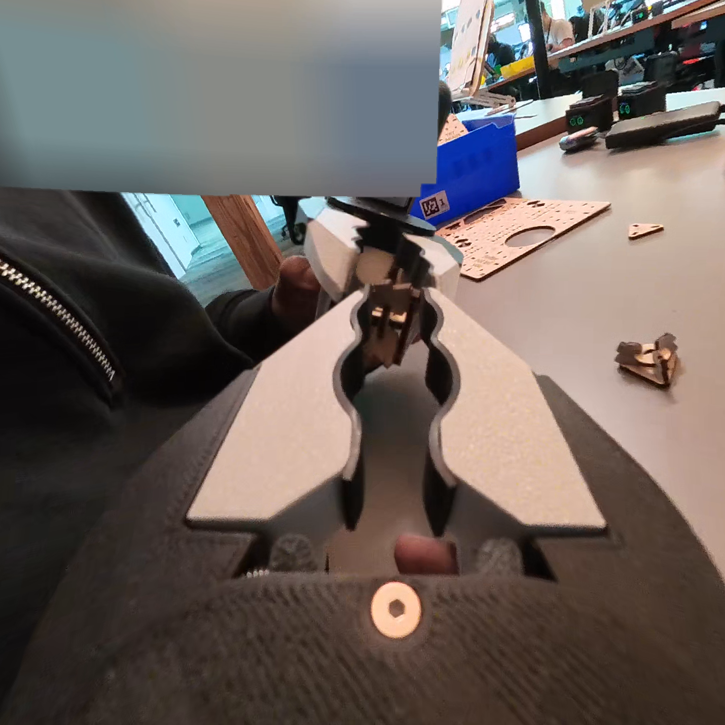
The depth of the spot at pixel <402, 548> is 190 mm.
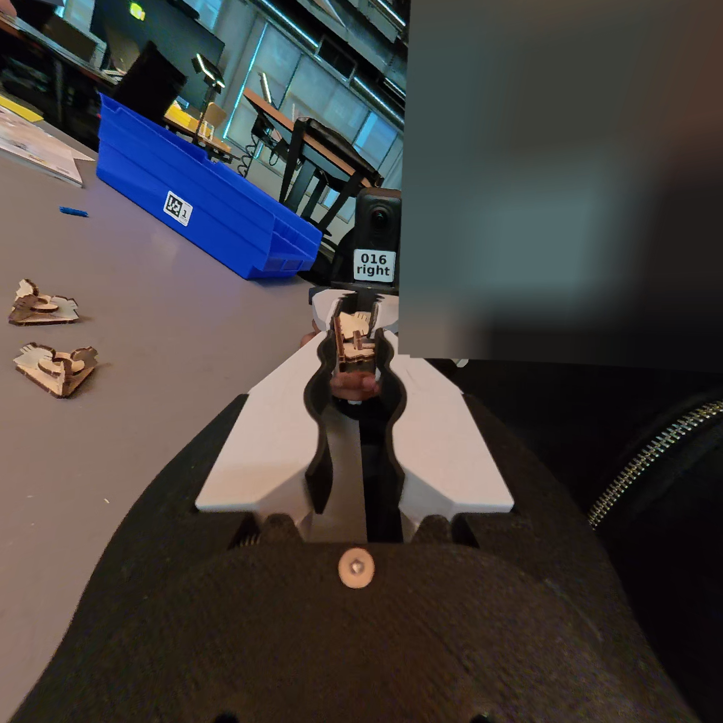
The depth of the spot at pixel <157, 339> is 234 mm.
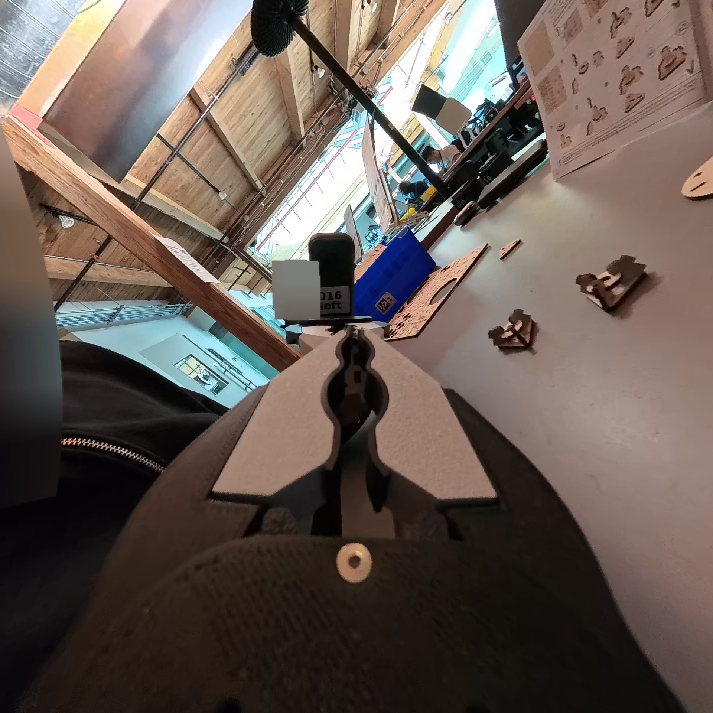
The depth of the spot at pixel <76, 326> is 3671 mm.
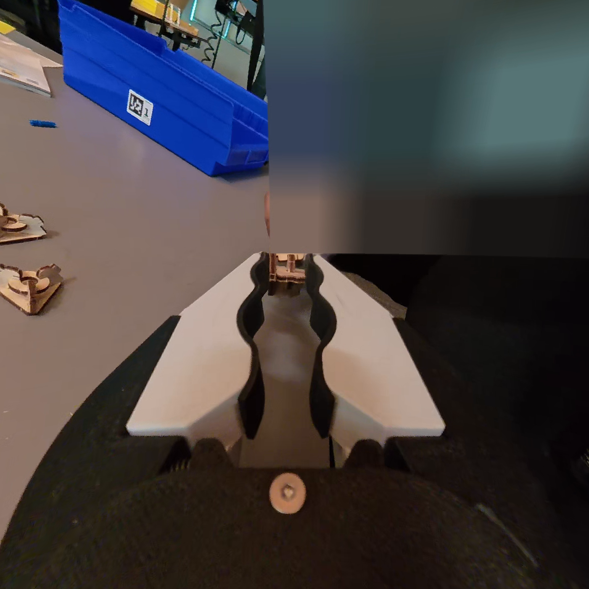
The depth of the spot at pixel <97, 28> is 381 mm.
